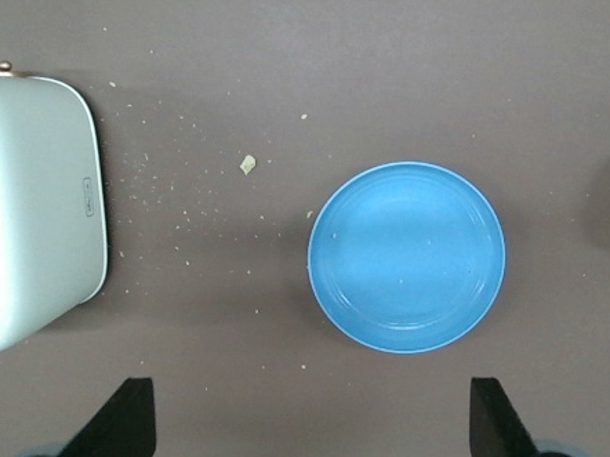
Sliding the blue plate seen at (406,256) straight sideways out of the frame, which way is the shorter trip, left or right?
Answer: right
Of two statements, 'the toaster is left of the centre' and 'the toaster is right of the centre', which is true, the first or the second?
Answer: the first
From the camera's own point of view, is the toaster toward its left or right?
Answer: left
